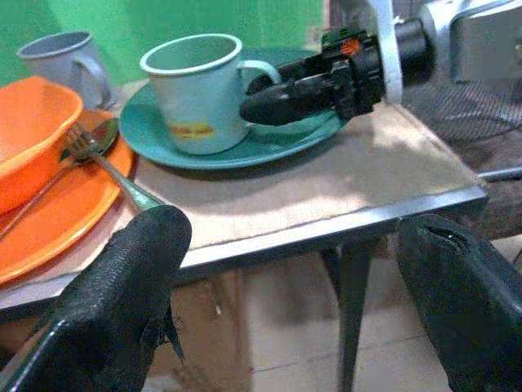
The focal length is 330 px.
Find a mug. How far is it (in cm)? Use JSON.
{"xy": [194, 69], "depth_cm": 23.1}
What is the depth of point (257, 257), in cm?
21.9
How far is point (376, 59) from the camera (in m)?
0.214
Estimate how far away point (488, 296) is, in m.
0.062
